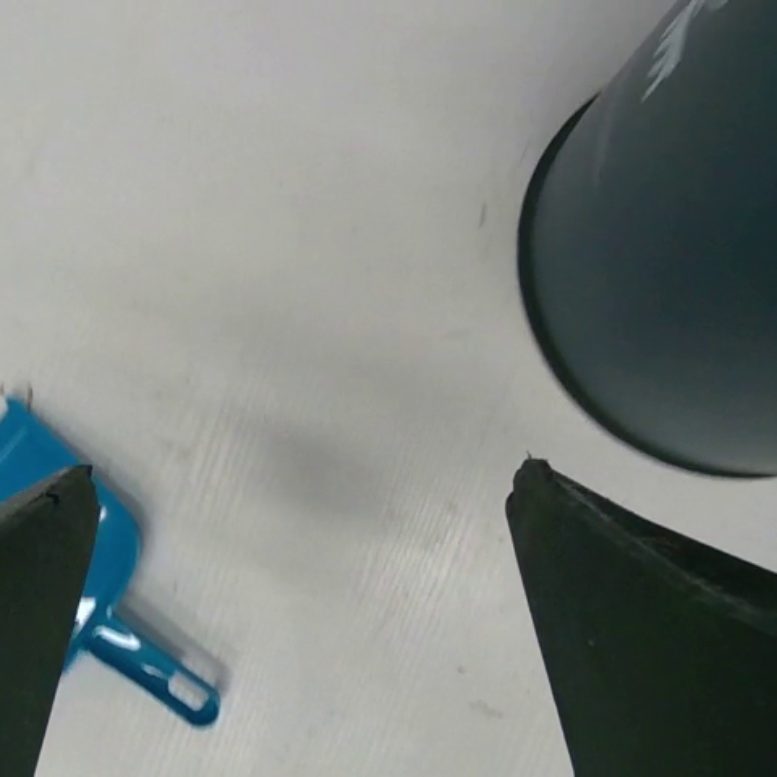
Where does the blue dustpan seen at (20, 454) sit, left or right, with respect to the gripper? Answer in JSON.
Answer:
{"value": "left"}
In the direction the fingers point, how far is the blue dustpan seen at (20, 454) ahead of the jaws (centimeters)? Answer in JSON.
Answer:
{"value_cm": 12.8}
